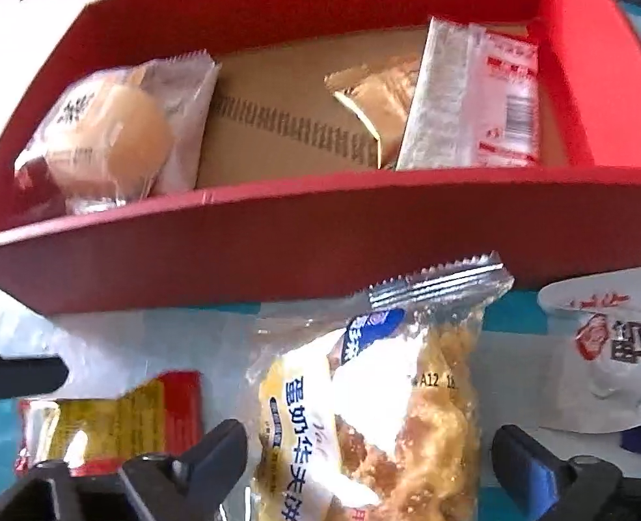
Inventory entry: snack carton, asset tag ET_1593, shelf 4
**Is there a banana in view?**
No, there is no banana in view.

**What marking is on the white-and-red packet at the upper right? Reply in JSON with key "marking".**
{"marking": "barcode"}

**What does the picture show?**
Several wrapped snacks lie in and in front of an open red box, with black gripper parts at the bottom edge.

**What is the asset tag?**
The asset tag is ET_1593.

**Which of pixel (626, 295) or the point @ (365, 434) is the shorter distance from the camera? Use a full sentence.**
For pixel (626, 295) versus the point @ (365, 434), closer to the camera is the point @ (365, 434).

